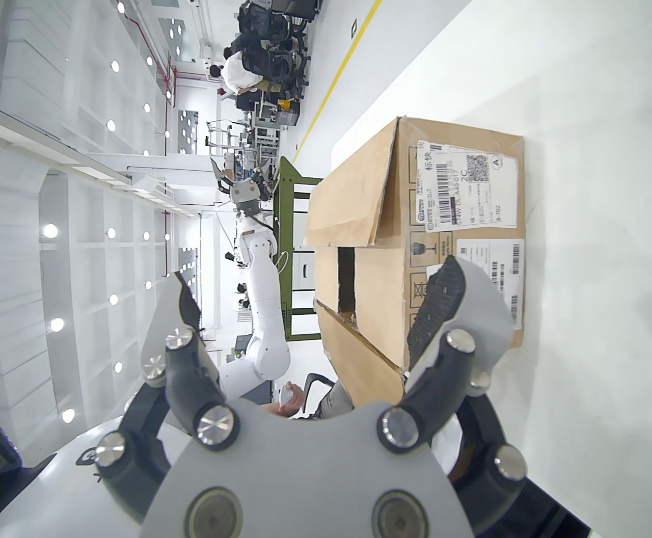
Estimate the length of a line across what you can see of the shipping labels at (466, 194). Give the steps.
True span ≈ 7.9 cm
Opposite edges: (465, 229), (468, 148)
Span in the image = √((468 − 465)² + (229 − 148)²) = 81 px
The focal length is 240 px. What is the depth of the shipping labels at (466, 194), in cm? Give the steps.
Distance from the camera = focal length × true span ÷ span in the image = 240 × 7.9 ÷ 81 = 23.4 cm
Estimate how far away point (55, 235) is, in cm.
404.6
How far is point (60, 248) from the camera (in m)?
4.074
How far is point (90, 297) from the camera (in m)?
4.571
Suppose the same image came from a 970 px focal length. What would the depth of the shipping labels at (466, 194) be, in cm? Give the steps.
Distance from the camera = focal length × true span ÷ span in the image = 970 × 7.9 ÷ 81 = 94.6 cm
